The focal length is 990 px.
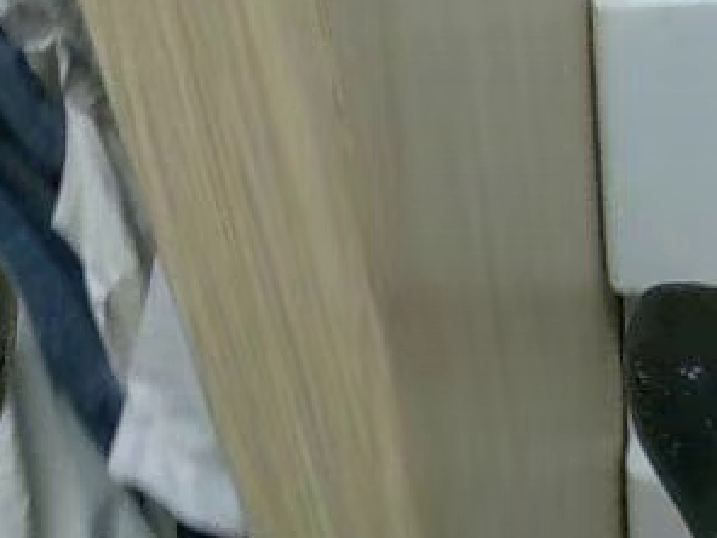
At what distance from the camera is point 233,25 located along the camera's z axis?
5.54 inches

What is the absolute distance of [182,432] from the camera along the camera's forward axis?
0.404 meters

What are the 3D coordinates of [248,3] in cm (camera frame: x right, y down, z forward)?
(-1.6, -3.7, 13.8)

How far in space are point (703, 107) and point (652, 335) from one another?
328mm

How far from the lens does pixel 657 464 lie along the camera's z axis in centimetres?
10.3

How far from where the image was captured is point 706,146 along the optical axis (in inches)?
16.27

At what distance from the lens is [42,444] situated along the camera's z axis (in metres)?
0.467

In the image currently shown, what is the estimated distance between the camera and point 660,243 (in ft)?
1.468

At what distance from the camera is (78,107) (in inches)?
18.15

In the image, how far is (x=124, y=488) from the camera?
0.508 m

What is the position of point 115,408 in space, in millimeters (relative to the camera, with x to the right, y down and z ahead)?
(-122, 70, 488)

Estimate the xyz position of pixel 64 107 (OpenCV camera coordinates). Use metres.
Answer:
(-0.141, -0.077, 0.460)

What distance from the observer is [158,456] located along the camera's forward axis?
410 mm
